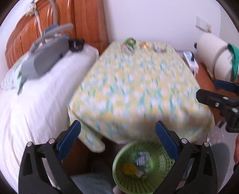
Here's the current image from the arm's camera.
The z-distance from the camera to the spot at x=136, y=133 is 0.239 meters.
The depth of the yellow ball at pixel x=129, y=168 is 0.393 meters.
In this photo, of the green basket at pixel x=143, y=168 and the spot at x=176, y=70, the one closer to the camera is the spot at x=176, y=70.
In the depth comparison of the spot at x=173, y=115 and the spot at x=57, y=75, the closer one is the spot at x=173, y=115.
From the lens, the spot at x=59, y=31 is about 0.186 meters away.
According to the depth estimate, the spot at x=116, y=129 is 0.237 meters from the camera.
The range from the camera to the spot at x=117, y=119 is 0.199 meters.
